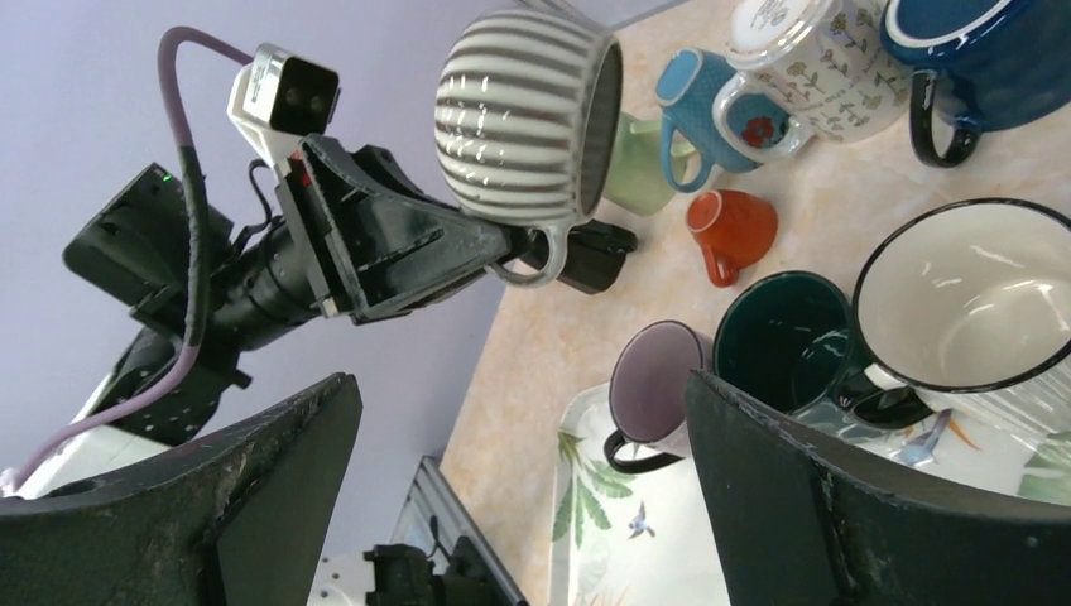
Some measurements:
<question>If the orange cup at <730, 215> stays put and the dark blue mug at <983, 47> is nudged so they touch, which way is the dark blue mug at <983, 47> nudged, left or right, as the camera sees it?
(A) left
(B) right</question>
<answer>A</answer>
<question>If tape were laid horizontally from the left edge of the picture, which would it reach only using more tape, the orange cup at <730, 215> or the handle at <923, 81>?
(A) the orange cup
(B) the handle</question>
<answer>B</answer>
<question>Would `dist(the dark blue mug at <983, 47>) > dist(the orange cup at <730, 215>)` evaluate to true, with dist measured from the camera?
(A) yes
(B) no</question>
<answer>B</answer>
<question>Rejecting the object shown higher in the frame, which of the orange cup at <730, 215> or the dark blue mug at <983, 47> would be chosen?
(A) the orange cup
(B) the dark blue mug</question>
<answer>A</answer>
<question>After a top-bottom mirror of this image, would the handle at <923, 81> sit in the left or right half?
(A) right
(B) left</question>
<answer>A</answer>
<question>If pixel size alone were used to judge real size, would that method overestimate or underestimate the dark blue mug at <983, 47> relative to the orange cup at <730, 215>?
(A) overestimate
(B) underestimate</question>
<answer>A</answer>
